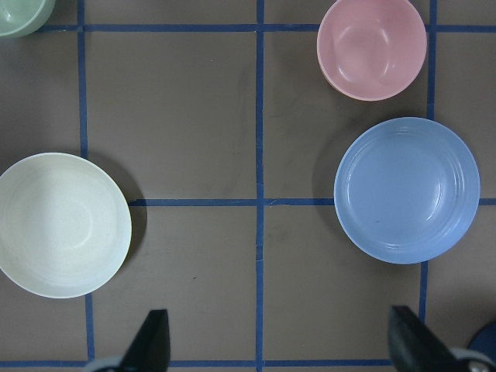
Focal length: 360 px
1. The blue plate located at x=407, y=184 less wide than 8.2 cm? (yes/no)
No
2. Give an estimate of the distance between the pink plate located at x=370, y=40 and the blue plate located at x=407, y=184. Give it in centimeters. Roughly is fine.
Roughly 20 cm
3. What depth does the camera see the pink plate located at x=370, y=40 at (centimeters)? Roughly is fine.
Roughly 49 cm
